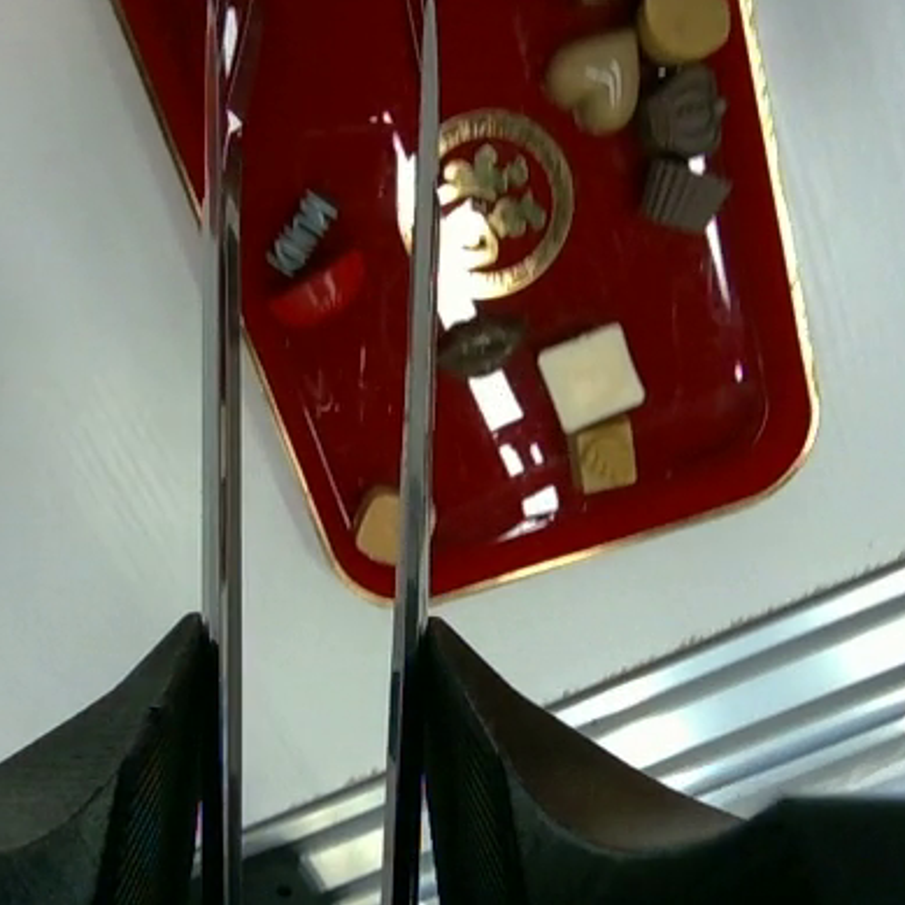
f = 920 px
Looking from the bottom of the picture upward, is the chocolate seen at (592,380) seen later than the round gold emblem seen at (489,198)?
Answer: no
If the next step is backing off from the chocolate seen at (592,380), which way, right or left in the camera image, should the gripper head?
Answer: left
